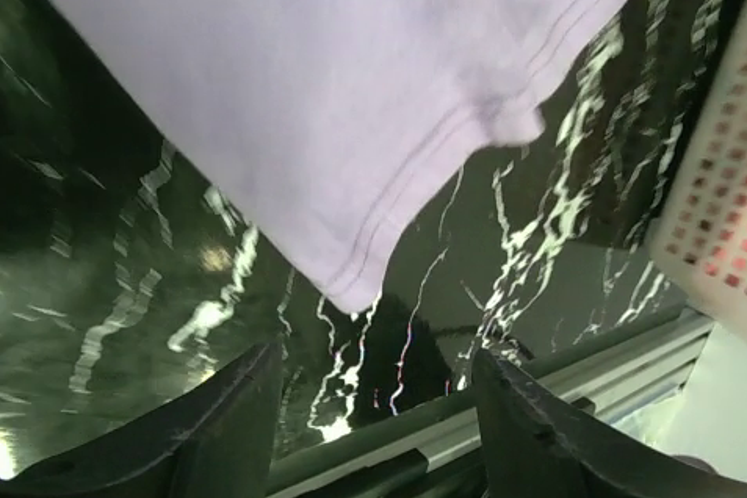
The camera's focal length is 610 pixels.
**Question:** how much left or right till im lined up with the cloth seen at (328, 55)
Give it in cm.
**Answer:** left by 1.5 cm

**Question:** From this vantage point, how far off is the cloth?
A. 9.5 cm B. 5.0 cm C. 34.4 cm D. 18.0 cm
**Answer:** D

